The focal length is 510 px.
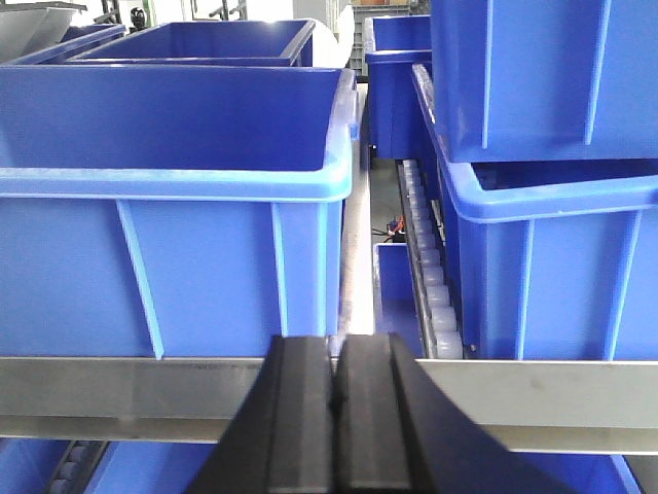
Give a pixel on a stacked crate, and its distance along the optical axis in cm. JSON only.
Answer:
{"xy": [555, 73], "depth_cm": 31.0}

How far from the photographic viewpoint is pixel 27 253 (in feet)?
1.157

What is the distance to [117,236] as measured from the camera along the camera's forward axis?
0.340 metres

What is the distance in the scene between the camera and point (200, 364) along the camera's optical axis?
393mm

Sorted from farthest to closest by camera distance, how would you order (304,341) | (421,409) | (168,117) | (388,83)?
(388,83), (168,117), (304,341), (421,409)

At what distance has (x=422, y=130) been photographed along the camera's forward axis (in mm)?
775

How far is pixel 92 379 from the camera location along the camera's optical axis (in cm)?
39.9

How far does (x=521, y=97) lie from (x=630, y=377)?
22.7 cm

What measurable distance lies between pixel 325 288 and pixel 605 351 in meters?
0.214

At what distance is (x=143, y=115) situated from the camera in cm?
61.7

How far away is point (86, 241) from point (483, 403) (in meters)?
0.315

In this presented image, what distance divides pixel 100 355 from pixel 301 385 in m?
0.359

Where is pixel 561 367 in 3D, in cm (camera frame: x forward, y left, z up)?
(38.6, -17.5, -10.4)

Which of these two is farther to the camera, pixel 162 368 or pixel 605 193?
pixel 162 368

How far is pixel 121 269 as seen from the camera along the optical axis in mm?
354

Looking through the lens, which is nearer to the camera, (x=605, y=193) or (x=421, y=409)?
(x=421, y=409)

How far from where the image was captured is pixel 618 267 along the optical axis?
0.348 m

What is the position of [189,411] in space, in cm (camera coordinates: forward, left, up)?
(40.6, 11.0, -14.4)
